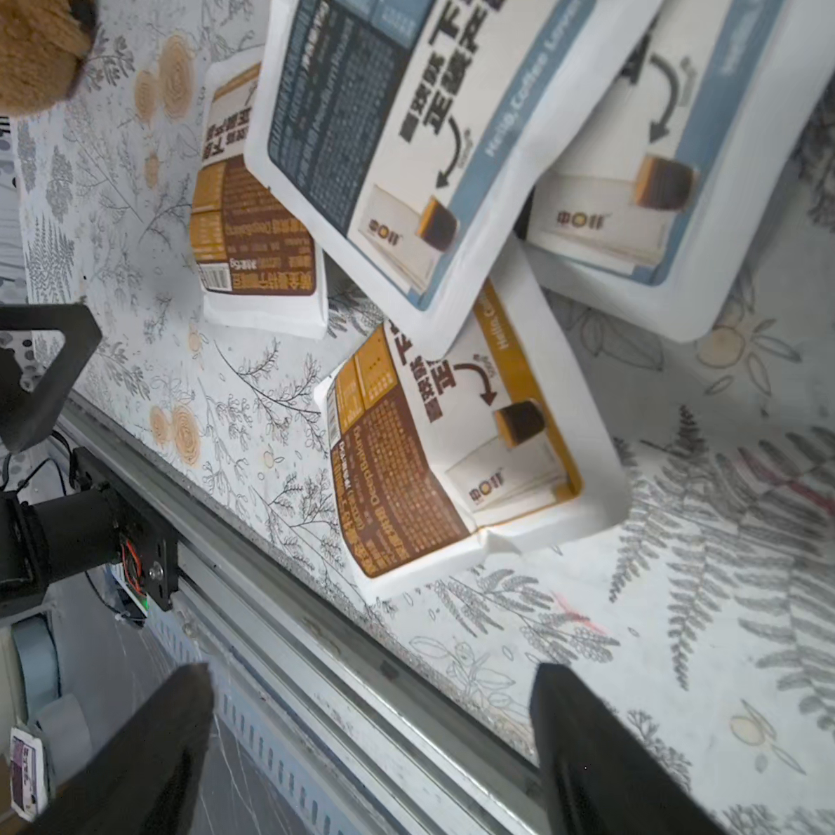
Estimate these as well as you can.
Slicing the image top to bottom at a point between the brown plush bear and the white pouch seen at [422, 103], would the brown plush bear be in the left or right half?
Left.
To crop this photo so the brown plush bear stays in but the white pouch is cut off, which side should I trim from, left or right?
Right.
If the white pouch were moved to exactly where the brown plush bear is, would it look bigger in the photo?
No.
